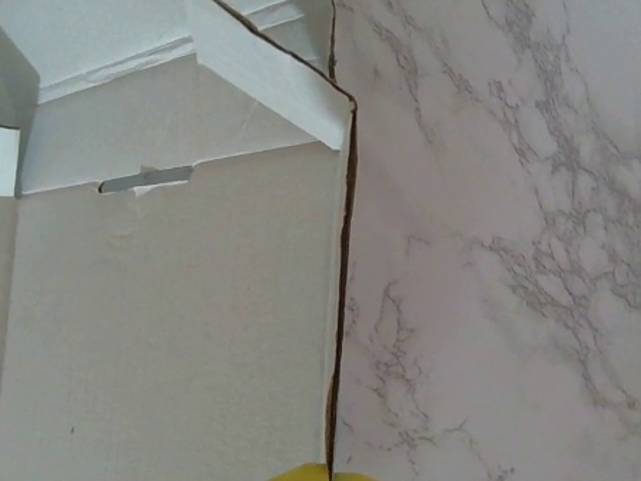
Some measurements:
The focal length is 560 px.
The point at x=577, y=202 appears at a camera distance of 364mm.
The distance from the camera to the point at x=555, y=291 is 349mm.
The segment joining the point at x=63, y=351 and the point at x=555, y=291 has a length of 287mm.
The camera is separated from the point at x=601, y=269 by 376mm.
